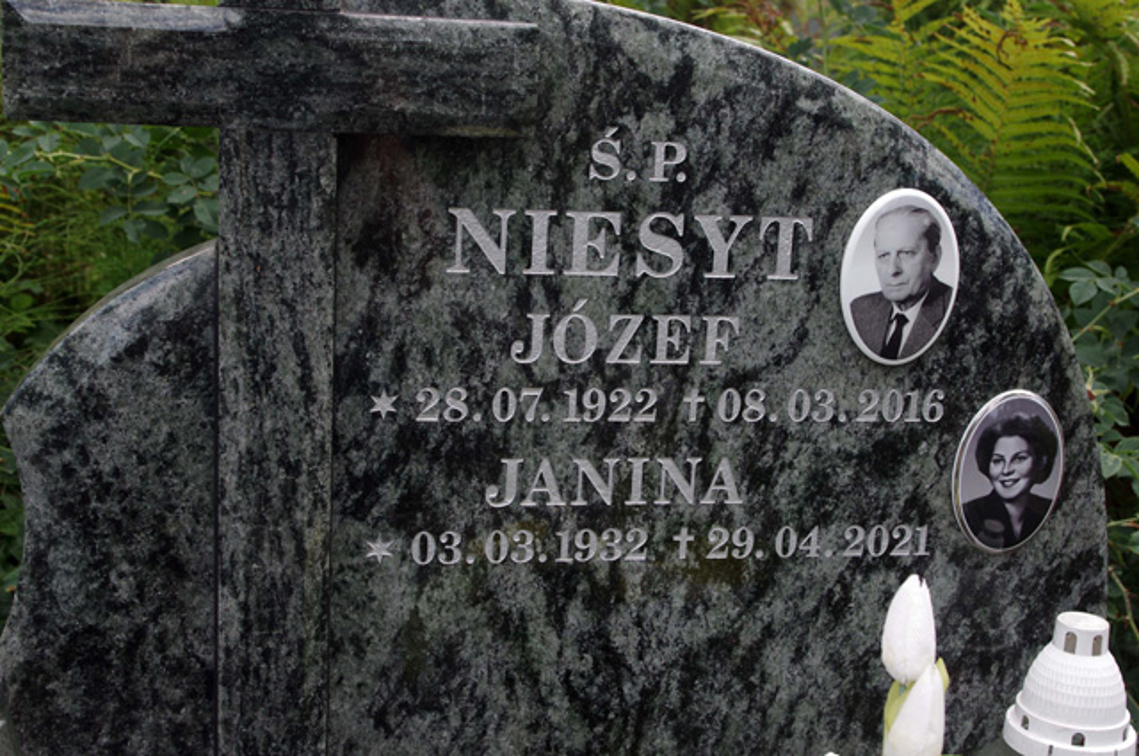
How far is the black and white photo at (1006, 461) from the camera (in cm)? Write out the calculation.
Opposite edges: (1007, 391), (1006, 550)
True size ≈ 11.5 cm
Size in pixels = √((1007 − 1006)² + (550 − 391)²) = 159 px
Focal length ≈ 1550 px
Depth = focal length × true size / size in pixels = 1550 × 11.5 / 159 = 112.1 cm
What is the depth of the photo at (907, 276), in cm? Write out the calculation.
Opposite edges: (899, 189), (899, 364)
True size ≈ 12.0 cm
Size in pixels = 364 − 189 = 175 px
Depth = focal length × true size / size in pixels = 1550 × 12.0 / 175 = 106.3 cm
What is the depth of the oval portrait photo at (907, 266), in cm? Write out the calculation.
Opposite edges: (900, 188), (900, 364)
True size ≈ 12.1 cm
Size in pixels = 364 − 188 = 176 px
Depth = focal length × true size / size in pixels = 1550 × 12.1 / 176 = 106.6 cm
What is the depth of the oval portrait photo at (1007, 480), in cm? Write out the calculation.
Opposite edges: (1008, 390), (1007, 550)
True size ≈ 11.5 cm
Size in pixels = √((1008 − 1007)² + (550 − 390)²) = 160 px
Depth = focal length × true size / size in pixels = 1550 × 11.5 / 160 = 111.4 cm
